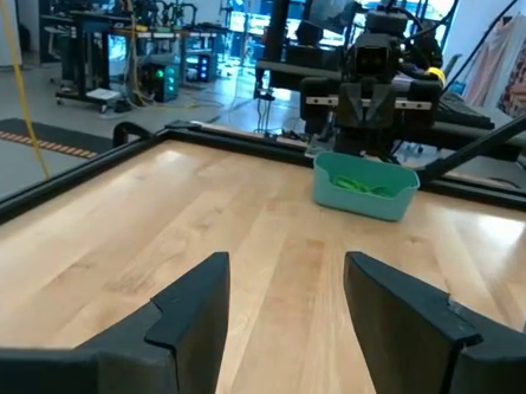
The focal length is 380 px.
Range to the green basket @ (362, 200)?
A: 21.7in B: 14.1in
A: 21.7in

I'm curious how wide the green basket @ (362, 200) is.
A: 5.5in B: 3.2in C: 9.3in D: 1.9in
A: 5.5in

